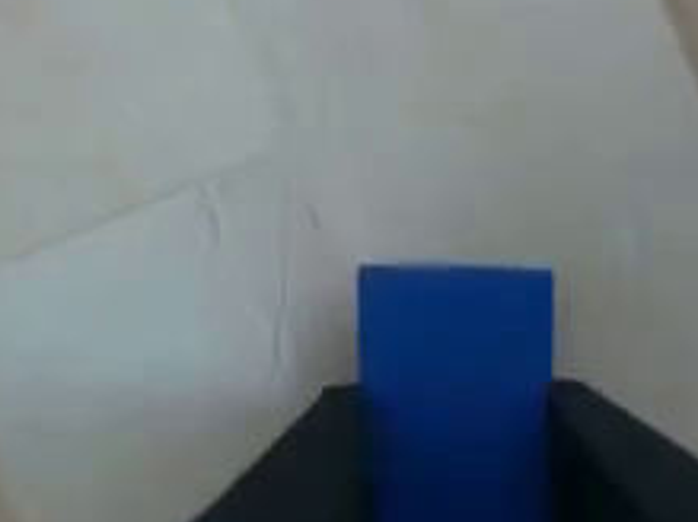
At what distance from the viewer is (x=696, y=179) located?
0.085m

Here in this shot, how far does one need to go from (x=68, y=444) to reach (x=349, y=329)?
26mm

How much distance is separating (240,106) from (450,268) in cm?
2.3

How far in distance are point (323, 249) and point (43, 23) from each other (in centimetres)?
3.1

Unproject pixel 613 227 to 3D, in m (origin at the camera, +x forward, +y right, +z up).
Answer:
(0.086, 0.022, 0.003)

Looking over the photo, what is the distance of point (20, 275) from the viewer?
0.294 ft

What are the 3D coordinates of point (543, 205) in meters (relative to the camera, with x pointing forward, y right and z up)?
(0.086, 0.016, 0.005)

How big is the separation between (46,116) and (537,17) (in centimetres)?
4.3

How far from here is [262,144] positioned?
8.8 centimetres

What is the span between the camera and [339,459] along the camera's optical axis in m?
0.083

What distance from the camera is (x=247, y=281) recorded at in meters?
0.088

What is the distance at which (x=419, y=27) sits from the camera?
8.7 cm

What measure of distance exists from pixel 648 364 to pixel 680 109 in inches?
0.84

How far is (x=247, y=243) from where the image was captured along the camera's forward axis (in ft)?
0.288

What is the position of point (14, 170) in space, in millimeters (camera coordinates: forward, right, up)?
(90, -29, 8)

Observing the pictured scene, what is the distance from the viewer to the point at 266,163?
8.8 cm

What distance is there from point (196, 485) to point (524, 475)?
0.092 ft

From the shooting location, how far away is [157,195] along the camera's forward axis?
0.089 m
